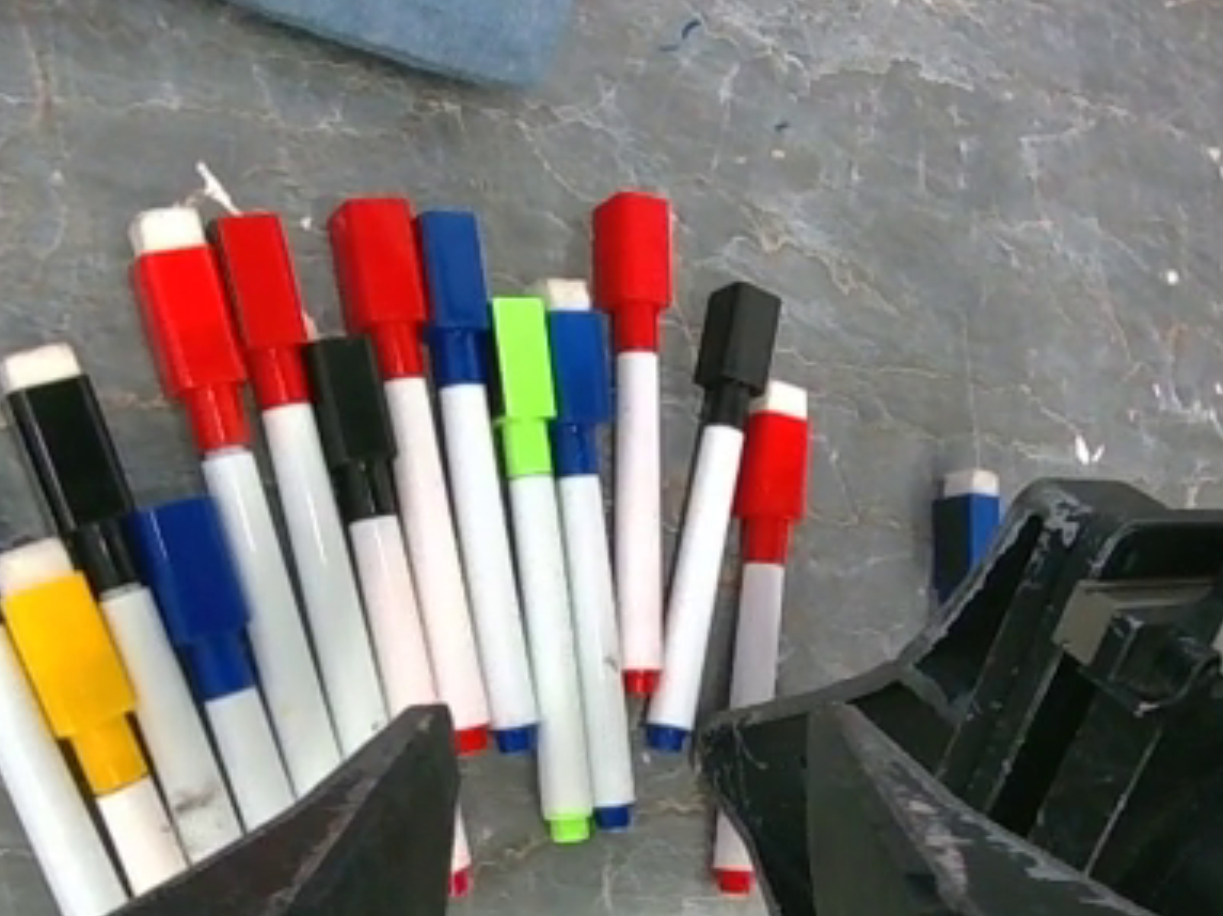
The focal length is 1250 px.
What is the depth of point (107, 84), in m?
0.219
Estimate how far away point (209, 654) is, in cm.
20.9
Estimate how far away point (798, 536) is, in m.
0.292
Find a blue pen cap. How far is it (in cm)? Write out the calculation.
Pixel: (184, 546)
Endpoints: (168, 504), (230, 692)
Size in pixels = √((230 - 168)² + (692 - 504)²) = 198 px
Physical size ≈ 3.3 cm
Depth = focal length · physical size / size in pixels = 1250 · 3.3 / 198 = 20.8 cm
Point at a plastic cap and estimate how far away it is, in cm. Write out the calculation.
Pixel: (254, 254)
Endpoints: (241, 214), (297, 402)
Size in pixels = √((297 - 241)² + (402 - 214)²) = 196 px
Physical size ≈ 3.3 cm
Depth = focal length · physical size / size in pixels = 1250 · 3.3 / 196 = 21.0 cm
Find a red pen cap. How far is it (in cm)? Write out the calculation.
Pixel: (376, 225)
Endpoints: (366, 200), (396, 377)
Size in pixels = √((396 - 366)² + (377 - 200)²) = 180 px
Physical size ≈ 3.3 cm
Depth = focal length · physical size / size in pixels = 1250 · 3.3 / 180 = 22.9 cm
